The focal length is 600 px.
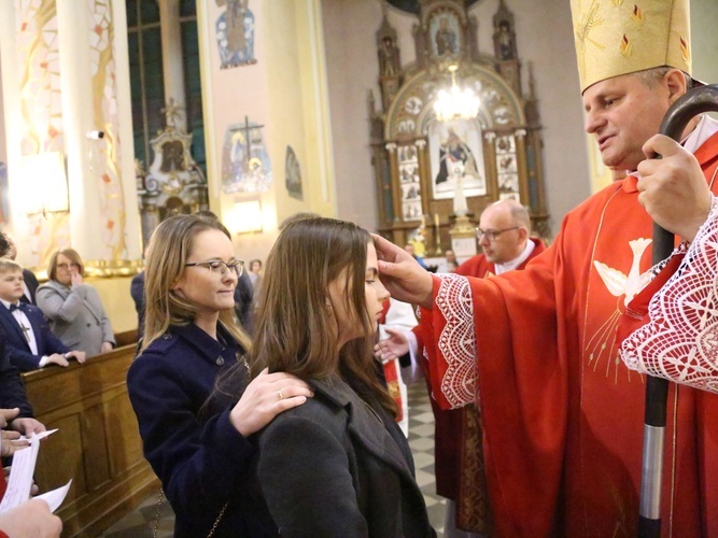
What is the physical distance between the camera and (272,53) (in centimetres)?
1093

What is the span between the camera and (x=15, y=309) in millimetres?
3628

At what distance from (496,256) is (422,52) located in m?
11.9

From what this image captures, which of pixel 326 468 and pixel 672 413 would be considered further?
pixel 672 413

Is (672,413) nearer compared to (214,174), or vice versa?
(672,413)

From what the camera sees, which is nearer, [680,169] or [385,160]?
[680,169]

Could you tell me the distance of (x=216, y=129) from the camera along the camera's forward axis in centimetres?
1083

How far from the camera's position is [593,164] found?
1163 cm

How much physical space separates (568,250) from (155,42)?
15.1 meters

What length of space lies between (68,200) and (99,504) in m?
3.11

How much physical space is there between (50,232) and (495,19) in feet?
38.8

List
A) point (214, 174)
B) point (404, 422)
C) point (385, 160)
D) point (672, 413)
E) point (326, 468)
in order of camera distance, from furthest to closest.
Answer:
point (385, 160) → point (214, 174) → point (404, 422) → point (672, 413) → point (326, 468)

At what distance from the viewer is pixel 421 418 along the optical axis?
577cm

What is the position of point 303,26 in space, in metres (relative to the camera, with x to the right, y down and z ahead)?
(-1.21, -5.23, 12.85)

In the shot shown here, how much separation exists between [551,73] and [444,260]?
18.0 feet

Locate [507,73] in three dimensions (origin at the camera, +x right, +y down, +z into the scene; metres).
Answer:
(3.51, -4.61, 13.99)

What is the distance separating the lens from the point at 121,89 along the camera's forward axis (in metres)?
6.18

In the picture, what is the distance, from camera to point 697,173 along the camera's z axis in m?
1.07

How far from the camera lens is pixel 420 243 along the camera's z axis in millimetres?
12468

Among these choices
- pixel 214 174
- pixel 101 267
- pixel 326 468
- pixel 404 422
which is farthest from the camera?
pixel 214 174

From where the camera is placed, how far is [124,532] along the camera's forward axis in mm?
3574

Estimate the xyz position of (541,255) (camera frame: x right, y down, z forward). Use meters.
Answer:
(0.58, -0.04, 1.89)

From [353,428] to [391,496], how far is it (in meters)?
0.16
